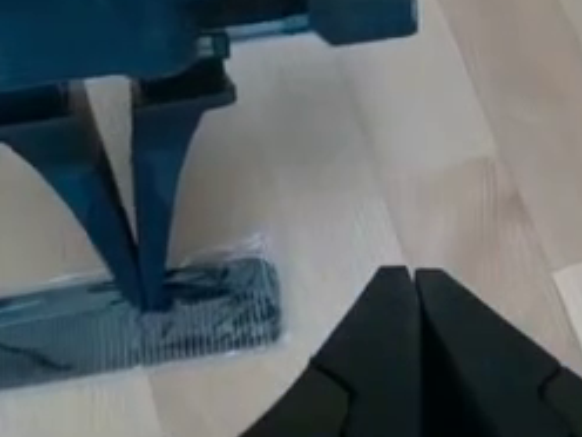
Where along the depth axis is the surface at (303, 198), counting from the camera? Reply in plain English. The surface at (303, 198) appears at a camera distance of 27.0 centimetres.
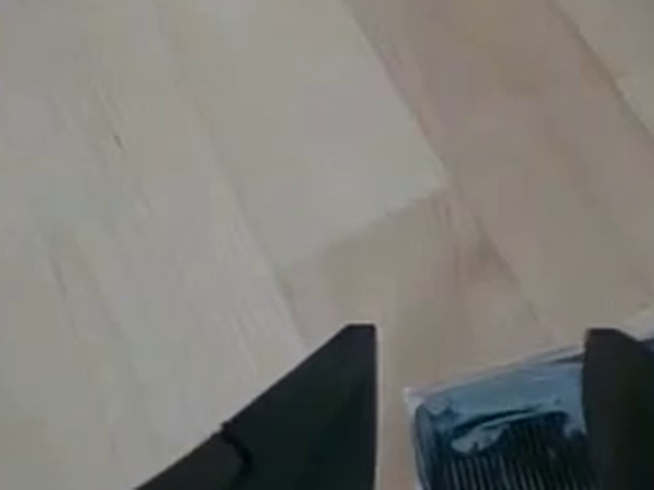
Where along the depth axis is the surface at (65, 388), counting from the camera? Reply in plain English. The surface at (65, 388) appears at a camera distance of 19.1 centimetres.
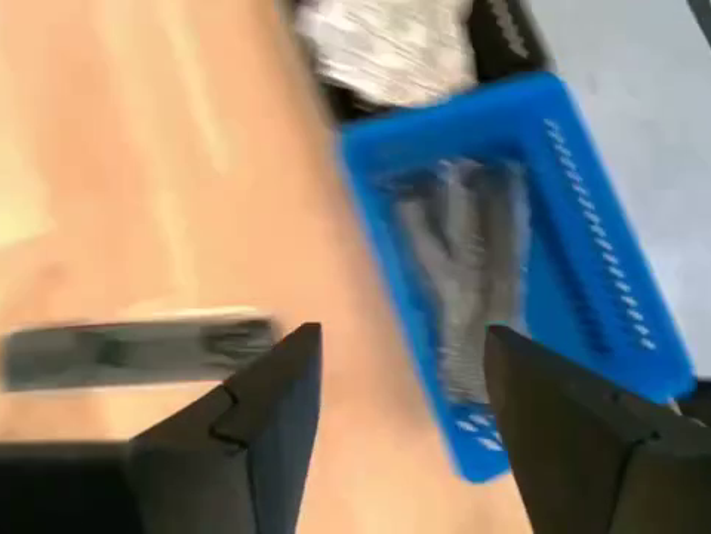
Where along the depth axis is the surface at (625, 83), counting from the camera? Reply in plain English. The surface at (625, 83) appears at a camera distance of 127.3 centimetres.
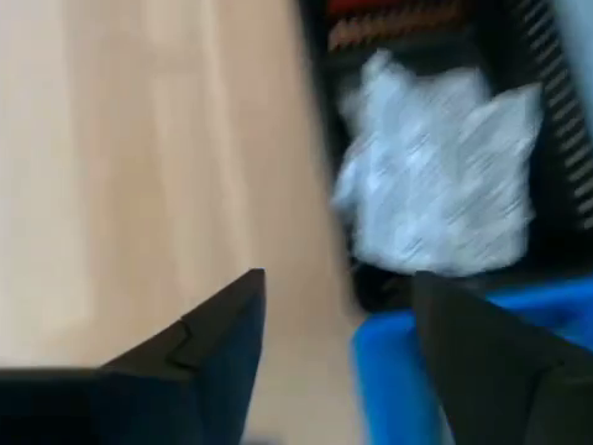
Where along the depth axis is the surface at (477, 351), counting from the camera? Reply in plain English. The surface at (477, 351) appears at a camera distance of 7.4 centimetres.
